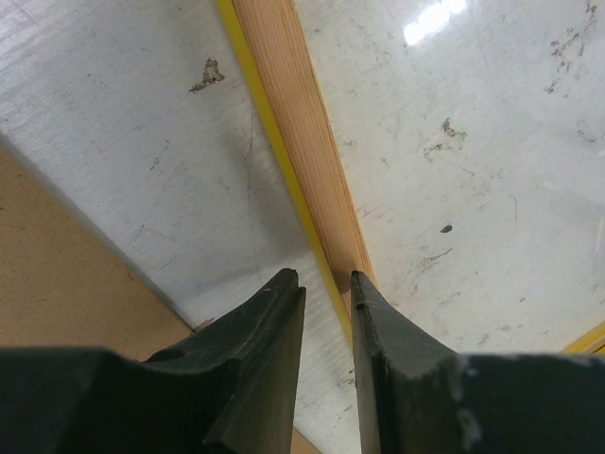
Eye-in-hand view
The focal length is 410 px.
the surface at (267, 244) range from camera (inches):
6.1
the surface at (123, 312) distance from lens (inches):
5.6
farther object (the surface at (217, 434) | the surface at (35, 215)):
surface at (35, 215)
distance camera to the surface at (418, 138) (inches):
6.2
the surface at (155, 125) camera range (inches):
4.9
sensor-to-surface at (264, 137) distance (inches):
5.4
direct distance the surface at (267, 244)–the surface at (123, 312) (inches):
2.1
